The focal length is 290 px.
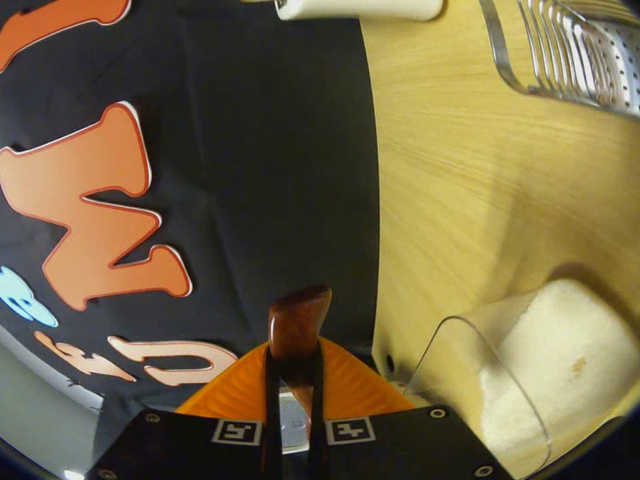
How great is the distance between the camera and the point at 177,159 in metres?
0.366

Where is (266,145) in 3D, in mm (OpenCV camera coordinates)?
(-79, -161, 401)

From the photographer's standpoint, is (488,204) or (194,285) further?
(194,285)

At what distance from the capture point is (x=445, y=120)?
0.287m

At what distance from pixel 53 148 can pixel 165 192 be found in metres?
0.228

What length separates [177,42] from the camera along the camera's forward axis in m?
0.274

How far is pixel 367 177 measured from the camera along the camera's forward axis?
1.593ft

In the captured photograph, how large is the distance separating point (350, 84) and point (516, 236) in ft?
1.148

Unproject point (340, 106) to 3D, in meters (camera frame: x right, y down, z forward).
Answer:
(0.038, -0.239, 0.407)

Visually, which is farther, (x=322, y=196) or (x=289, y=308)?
(x=322, y=196)

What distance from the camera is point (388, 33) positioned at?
0.952ft

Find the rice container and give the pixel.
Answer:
[555,372]

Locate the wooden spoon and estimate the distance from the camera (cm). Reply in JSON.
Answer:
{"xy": [296, 327], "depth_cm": 10.6}

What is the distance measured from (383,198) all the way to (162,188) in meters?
0.376

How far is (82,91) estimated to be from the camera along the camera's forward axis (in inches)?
10.12

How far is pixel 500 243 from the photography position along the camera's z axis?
0.856 feet

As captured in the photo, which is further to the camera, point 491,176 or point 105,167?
point 105,167

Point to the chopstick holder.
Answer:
[590,52]

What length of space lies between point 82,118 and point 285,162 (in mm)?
344

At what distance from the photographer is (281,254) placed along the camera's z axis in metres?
0.499
